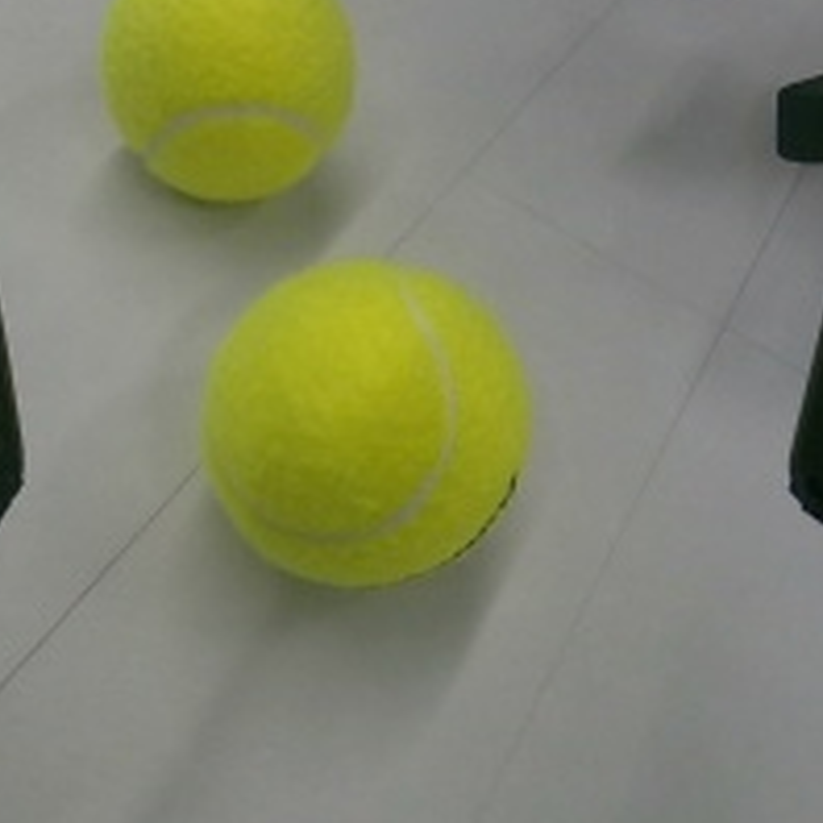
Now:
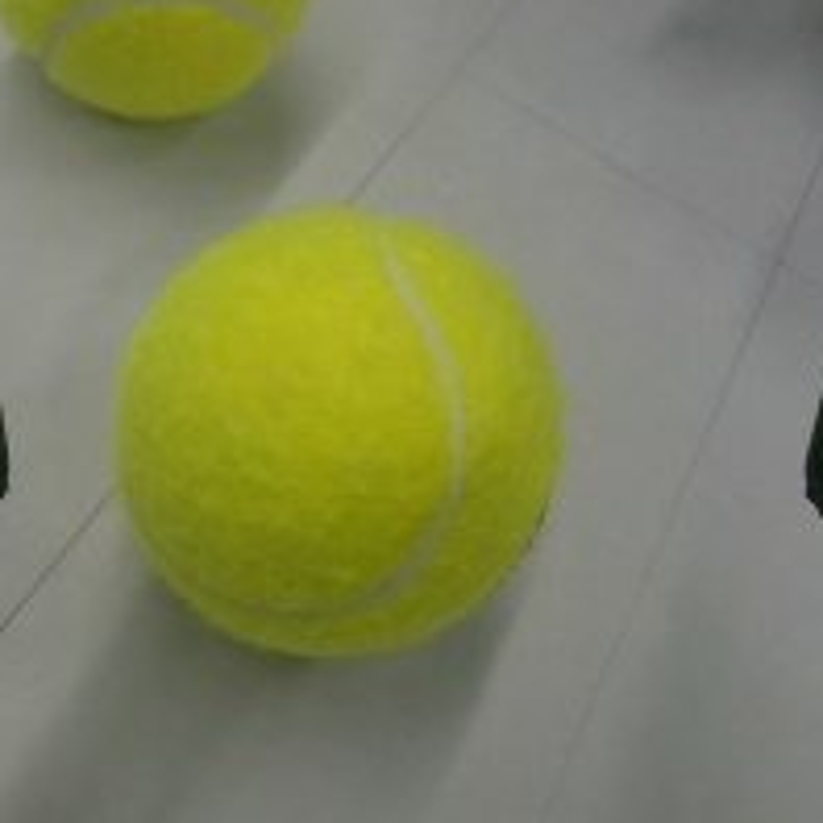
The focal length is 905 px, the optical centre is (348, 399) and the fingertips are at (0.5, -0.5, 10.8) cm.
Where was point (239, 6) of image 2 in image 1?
[296, 119]
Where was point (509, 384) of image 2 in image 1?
[488, 377]
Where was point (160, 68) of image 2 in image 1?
[234, 164]
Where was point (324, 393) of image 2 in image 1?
[358, 374]
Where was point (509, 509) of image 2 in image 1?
[486, 465]
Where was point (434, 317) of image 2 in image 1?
[434, 328]
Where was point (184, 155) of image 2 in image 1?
[247, 230]
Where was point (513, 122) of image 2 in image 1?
[507, 212]
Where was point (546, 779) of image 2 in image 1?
[523, 707]
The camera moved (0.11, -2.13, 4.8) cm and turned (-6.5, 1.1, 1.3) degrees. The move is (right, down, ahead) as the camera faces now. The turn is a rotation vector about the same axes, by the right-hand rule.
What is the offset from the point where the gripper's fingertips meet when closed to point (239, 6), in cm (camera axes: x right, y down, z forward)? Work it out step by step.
Match in image 1: (296, 119)
Lens distortion: small
With the camera's turn undone = (296, 119) rotated by (6.5, -1.1, -1.3) degrees = (268, 3)
Parallax in x = 268 - 239 = 29 px
Pixels from centre = 268 - 348 = -80 px
Depth = (focal length * move right - pixels from centre * move ahead) / parallax = (905 * 0.11 - (-80) * 4.8) / 29 = (99.55 - (-384)) / 29 = 483.55 / 29 = 16.7 cm
Right of the camera = (x - centre x) * depth / focal length = (239 - 348) * 16.7 / 905 = -2.0 cm
Down from the camera = (y - centre y) * depth / focal length = (6 - 399) * 16.7 / 905 = -7.3 cm
From the fingertips = (right, down, depth) - fingertips = (-2.0, -7.3, 16.7) - (0.5, -0.5, 10.8) = (-2.5, -6.8, 5.9) cm
Between the fingers? no
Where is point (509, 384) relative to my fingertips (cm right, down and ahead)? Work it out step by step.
Match in image 1: (488, 377)
Lens distortion: small
With the camera's turn undone = (488, 377) rotated by (6.5, -1.1, -1.3) degrees = (470, 271)
Parallax in y = 271 - 384 = -113 px
Pixels from centre = 271 - 399 = -128 px
Depth = (focal length * move down - pixels from centre * move ahead) / parallax = (905 * (-2.13) - (-128) * 4.8) / (-113) = (-1927.65 - (-614.4)) / (-113) = -1313.25 / (-113) = 11.6 cm
Right of the camera = (x - centre x) * depth / focal length = (509 - 348) * 11.6 / 905 = 2.1 cm
Down from the camera = (y - centre y) * depth / focal length = (384 - 399) * 11.6 / 905 = -0.2 cm
From the fingertips = (right, down, depth) - fingertips = (2.1, -0.2, 11.6) - (0.5, -0.5, 10.8) = (1.6, 0.3, 0.8) cm
Between the fingers? maybe
